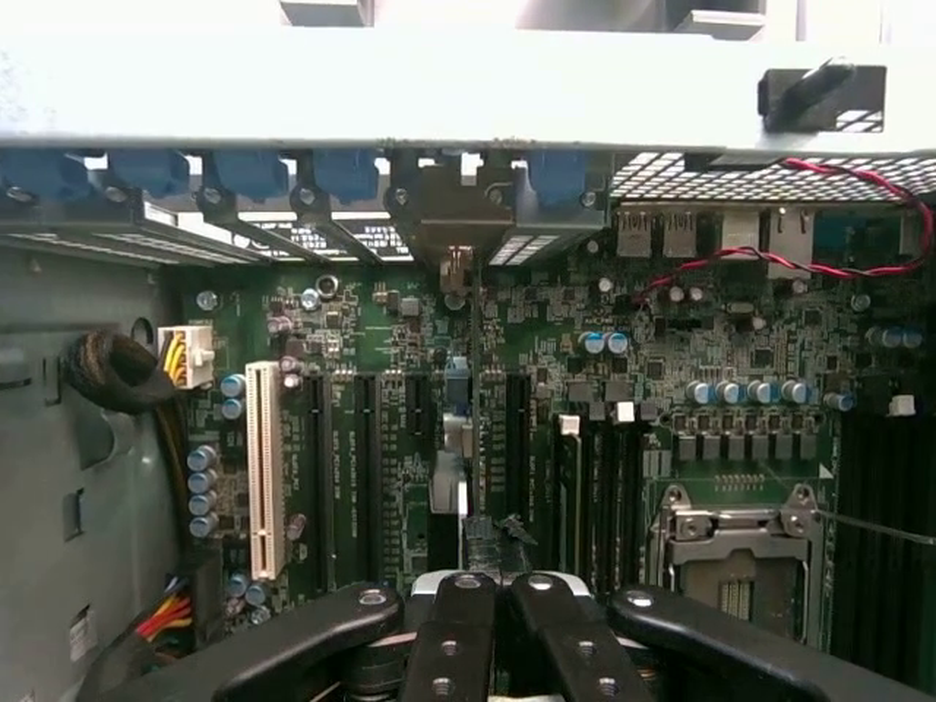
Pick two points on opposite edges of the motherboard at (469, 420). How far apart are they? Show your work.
Physical size: about 27.3 cm
Opposite edges: (189, 412), (840, 431)
Size in pixels = sqrt((840 - 189)^2 + (431 - 412)^2) = 651 px
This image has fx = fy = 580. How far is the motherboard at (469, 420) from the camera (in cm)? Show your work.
Depth = focal length * physical size / size in pixels = 580 * 27.3 / 651 = 24.3 cm
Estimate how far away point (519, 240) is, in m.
0.147
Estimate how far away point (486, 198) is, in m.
0.123
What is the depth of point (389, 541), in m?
0.241
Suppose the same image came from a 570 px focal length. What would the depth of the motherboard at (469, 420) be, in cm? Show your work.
Depth = focal length * physical size / size in pixels = 570 * 27.3 / 651 = 23.9 cm
